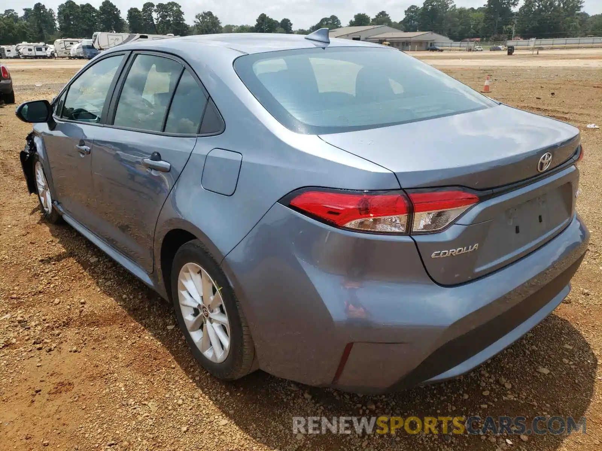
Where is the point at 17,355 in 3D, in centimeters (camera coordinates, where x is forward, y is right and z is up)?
(276, -167, -77)

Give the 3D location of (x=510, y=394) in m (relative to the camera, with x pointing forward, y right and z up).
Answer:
(2.38, 1.06, -0.86)

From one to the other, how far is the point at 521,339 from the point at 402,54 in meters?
1.99

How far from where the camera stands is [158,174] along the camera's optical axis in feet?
8.17

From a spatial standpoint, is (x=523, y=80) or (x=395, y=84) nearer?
(x=395, y=84)

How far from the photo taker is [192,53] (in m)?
2.57

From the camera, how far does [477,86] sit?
16094mm

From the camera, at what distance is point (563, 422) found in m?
2.21

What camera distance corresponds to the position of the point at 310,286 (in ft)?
5.79

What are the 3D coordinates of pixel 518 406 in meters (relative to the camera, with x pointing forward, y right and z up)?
(2.30, 1.07, -0.89)

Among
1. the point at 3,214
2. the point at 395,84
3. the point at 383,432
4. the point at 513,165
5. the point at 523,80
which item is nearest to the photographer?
the point at 513,165

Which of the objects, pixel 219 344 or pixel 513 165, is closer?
pixel 513 165

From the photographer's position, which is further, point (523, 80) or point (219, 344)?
point (523, 80)

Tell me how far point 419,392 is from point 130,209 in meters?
1.93

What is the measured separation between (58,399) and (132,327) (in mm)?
663

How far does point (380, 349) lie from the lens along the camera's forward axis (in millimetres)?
1753

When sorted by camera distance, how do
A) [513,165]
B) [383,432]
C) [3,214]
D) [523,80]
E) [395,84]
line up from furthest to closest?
[523,80], [3,214], [395,84], [383,432], [513,165]

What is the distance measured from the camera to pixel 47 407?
2357mm

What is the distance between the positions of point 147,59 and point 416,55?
2165 inches

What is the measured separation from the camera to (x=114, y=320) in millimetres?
3082

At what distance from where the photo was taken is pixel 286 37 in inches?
119

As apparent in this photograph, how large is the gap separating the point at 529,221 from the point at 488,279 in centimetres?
38

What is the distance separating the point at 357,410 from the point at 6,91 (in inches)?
597
